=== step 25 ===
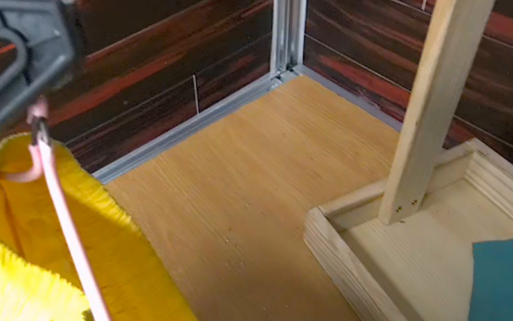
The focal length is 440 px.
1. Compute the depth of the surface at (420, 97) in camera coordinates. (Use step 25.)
0.464 m.
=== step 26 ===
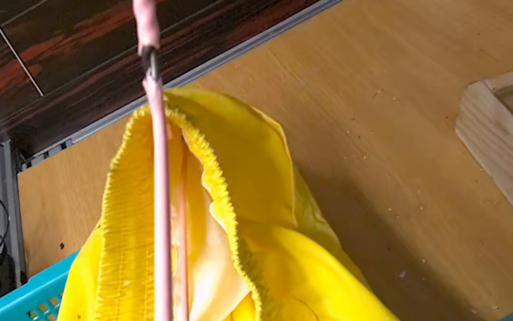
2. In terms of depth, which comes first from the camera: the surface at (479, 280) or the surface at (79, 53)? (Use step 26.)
The surface at (479, 280).
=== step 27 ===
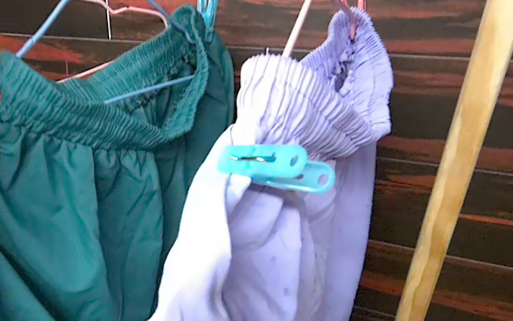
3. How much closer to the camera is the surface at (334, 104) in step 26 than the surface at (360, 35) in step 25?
0.209 m.
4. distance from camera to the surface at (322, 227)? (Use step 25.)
0.530 m.
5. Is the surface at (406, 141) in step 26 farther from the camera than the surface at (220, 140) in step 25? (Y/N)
N.
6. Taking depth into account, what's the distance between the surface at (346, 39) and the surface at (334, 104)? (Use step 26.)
0.108 m.
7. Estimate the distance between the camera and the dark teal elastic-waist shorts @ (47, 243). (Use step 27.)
0.297 m.
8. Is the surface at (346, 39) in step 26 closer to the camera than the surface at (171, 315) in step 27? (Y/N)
N.
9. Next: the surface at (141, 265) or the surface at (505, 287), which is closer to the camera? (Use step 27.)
The surface at (141, 265).
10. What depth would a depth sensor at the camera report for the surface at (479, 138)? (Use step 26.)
0.455 m.
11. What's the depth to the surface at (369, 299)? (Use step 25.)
0.483 m.
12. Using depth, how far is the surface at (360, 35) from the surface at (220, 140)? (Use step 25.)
0.260 m.
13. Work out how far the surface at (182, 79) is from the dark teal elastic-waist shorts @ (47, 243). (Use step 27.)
0.213 m.
